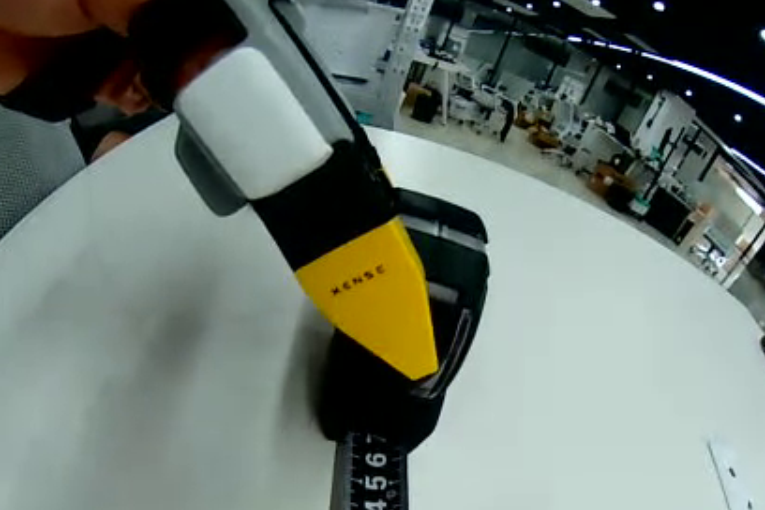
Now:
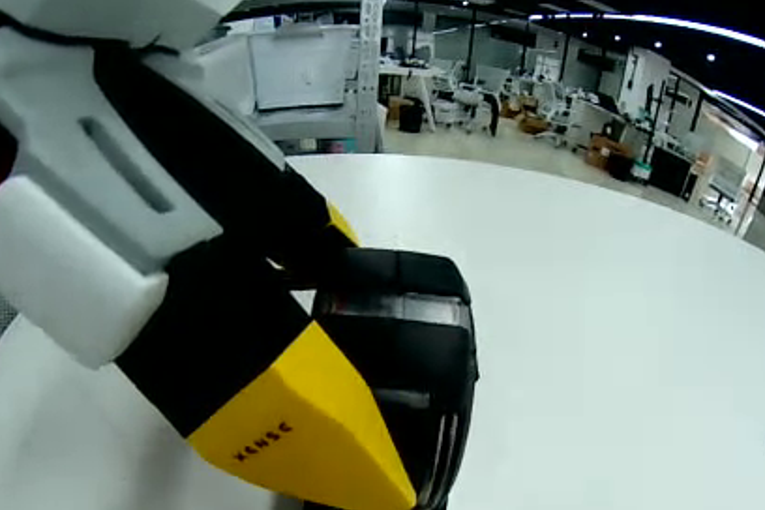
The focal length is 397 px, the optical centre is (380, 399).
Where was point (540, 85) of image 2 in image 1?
[561, 103]
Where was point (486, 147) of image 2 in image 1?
[493, 150]
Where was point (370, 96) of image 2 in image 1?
[398, 79]
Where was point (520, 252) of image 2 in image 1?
[513, 242]
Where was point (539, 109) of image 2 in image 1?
[553, 126]
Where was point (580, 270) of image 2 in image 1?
[563, 269]
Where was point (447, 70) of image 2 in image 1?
[472, 69]
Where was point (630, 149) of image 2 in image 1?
[634, 183]
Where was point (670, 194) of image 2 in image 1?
[662, 233]
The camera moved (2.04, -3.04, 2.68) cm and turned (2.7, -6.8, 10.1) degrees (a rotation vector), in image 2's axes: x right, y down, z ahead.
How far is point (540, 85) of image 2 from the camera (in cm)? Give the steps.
In image 1: (561, 103)
Lens distortion: too large to triangulate
Depth by eye ≈ 355.2 cm
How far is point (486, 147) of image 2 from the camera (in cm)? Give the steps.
In image 1: (493, 150)
Lens distortion: too large to triangulate
Depth by eye ≈ 317.9 cm
